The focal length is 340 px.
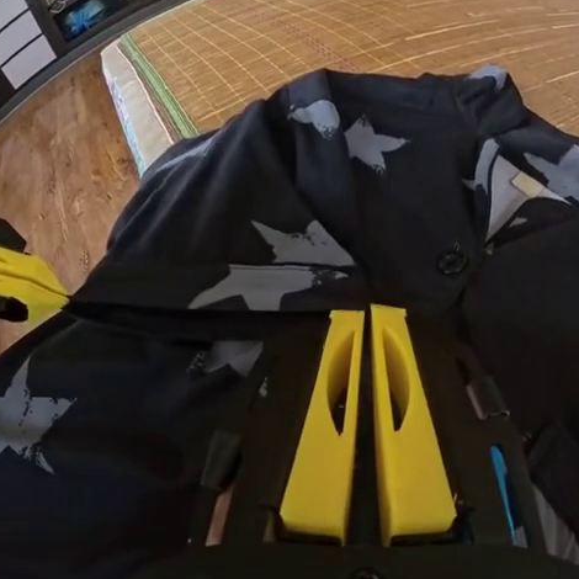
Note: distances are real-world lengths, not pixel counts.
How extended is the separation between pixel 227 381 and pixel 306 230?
108mm

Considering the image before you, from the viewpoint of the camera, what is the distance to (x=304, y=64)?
1.221 feet

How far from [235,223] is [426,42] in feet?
1.215

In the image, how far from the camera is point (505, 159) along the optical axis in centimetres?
24.7

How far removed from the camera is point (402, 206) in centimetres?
23.3

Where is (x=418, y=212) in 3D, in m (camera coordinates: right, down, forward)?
(0.088, -0.056, 0.228)

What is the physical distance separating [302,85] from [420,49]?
0.205m

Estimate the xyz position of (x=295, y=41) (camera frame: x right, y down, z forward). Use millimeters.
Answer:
(-9, -331, 404)

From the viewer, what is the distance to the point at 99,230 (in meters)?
1.166

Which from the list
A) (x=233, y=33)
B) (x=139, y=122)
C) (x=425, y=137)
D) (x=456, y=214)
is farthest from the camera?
(x=233, y=33)

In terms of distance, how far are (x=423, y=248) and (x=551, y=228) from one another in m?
0.104

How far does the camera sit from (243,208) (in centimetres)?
24.2

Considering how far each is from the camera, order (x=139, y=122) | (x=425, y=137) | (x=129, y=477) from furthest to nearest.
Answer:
1. (x=139, y=122)
2. (x=425, y=137)
3. (x=129, y=477)

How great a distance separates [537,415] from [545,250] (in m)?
0.114

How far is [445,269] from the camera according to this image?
0.201m

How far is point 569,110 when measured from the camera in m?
0.276

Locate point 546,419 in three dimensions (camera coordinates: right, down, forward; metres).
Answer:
(0.146, 0.075, 0.152)

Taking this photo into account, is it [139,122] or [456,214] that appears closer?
[456,214]

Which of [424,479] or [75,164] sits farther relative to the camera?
[75,164]

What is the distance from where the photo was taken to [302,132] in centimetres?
27.2

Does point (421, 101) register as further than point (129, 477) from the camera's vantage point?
Yes

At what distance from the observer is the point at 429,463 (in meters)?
0.061

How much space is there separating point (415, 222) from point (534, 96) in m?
0.263
